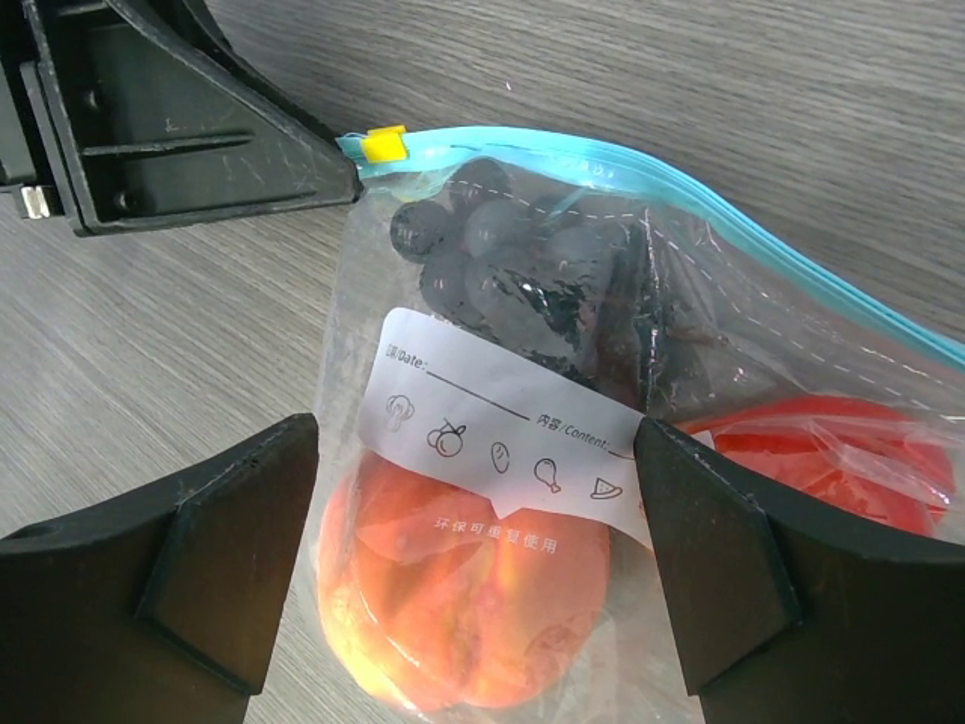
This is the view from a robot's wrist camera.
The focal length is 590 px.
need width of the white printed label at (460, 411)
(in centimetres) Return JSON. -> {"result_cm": 3.2}
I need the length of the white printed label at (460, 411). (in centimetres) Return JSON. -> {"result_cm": 7.0}
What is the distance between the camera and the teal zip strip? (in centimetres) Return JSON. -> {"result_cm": 15.9}
